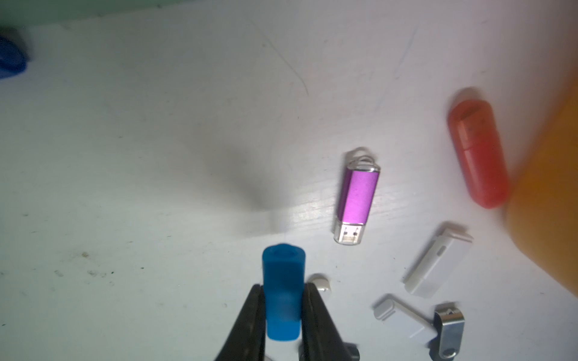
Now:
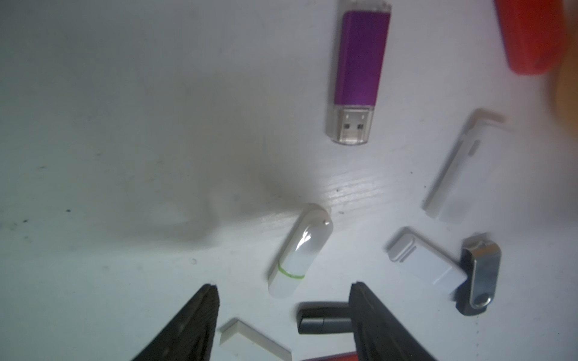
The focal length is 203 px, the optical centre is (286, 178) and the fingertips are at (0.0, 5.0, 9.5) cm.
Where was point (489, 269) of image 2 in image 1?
[455, 331]
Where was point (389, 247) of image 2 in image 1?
[375, 306]
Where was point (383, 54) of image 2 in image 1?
[373, 194]
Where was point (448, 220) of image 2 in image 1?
[421, 295]
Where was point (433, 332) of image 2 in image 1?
out of view
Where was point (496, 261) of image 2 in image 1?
[460, 326]
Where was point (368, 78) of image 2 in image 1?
[362, 208]
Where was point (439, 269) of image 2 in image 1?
[414, 327]
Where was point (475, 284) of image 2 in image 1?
[443, 341]
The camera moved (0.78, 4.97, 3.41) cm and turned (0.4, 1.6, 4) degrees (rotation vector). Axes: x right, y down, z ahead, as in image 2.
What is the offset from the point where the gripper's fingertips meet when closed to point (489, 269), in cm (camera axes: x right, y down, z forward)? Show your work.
Match in image 1: (455, 331)
Lens distortion: small, but non-square pixels can throw off triangulation
Depth by eye: about 12.6 cm
Right of the camera: about 12.7 cm
Down from the camera: about 5.3 cm
Offset = (right, down, depth) - fingertips = (12.7, 5.3, 12.6) - (0.0, 5.0, 9.5) = (12.7, 0.3, 3.1) cm
Between the fingers? no
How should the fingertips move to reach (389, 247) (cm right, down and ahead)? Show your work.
Match in image 1: (375, 306)
Lens distortion: small, but non-square pixels can throw off triangulation
Depth by eye: about 12.4 cm
Right of the camera: about 6.3 cm
Down from the camera: about 3.9 cm
Offset = (right, down, depth) - fingertips = (6.3, 3.9, 12.4) - (0.0, 5.0, 9.5) = (6.3, -1.1, 2.9) cm
Between the fingers? no
